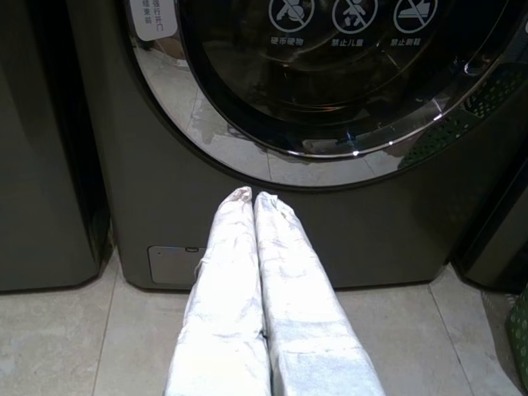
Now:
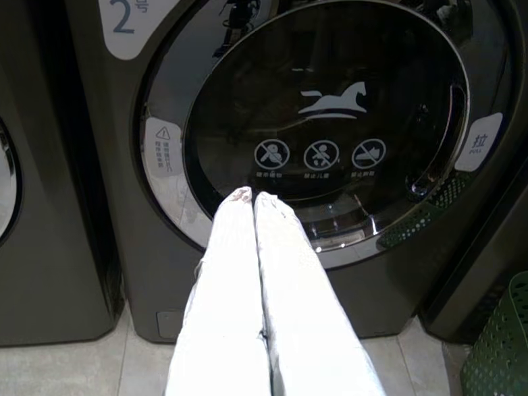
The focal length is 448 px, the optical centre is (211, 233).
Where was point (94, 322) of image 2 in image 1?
[76, 267]
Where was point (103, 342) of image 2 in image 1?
[87, 290]
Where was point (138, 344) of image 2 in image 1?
[128, 292]
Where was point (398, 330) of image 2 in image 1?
[430, 278]
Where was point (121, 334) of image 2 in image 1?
[108, 281]
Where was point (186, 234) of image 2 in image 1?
[183, 133]
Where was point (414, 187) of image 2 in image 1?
[467, 68]
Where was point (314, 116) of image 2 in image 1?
out of view
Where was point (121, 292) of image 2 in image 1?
[109, 237]
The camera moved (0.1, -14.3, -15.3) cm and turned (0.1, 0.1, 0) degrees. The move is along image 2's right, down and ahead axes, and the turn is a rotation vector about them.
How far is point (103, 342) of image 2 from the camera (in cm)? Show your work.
In image 1: (87, 290)
Lens distortion: small
Without the rotation = (87, 290) rotated by (-0.1, -0.1, 0) degrees = (86, 291)
Parallax in y = 291 - 342 = -51 px
Pixels from centre = 291 - 233 = 58 px
Depth = (focal length * move down - pixels from centre * move ahead) / parallax = (448 * (-14.3) - 58 * (-15.3)) / (-51) = (-6406.4 - (-887.4)) / (-51) = -5519 / (-51) = 108.2 cm
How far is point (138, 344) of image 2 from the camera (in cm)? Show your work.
In image 1: (128, 292)
Lens distortion: small
Without the rotation = (128, 292) rotated by (-0.1, -0.1, 0) degrees = (127, 293)
Parallax in y = 293 - 344 = -51 px
Pixels from centre = 293 - 233 = 60 px
Depth = (focal length * move down - pixels from centre * move ahead) / parallax = (448 * (-14.3) - 60 * (-15.3)) / (-51) = (-6406.4 - (-918)) / (-51) = -5488.4 / (-51) = 107.6 cm
